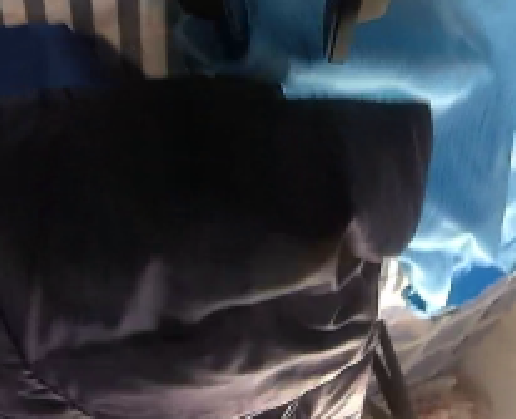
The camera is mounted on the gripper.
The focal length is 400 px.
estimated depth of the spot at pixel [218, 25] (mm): 96
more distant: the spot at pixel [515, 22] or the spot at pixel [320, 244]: spot at pixel [515, 22]
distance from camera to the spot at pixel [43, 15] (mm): 169
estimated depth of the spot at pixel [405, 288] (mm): 425
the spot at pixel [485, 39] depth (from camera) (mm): 225
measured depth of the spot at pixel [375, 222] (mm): 89
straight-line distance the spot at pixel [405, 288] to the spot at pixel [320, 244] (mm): 387
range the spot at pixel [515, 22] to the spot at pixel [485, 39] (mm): 34
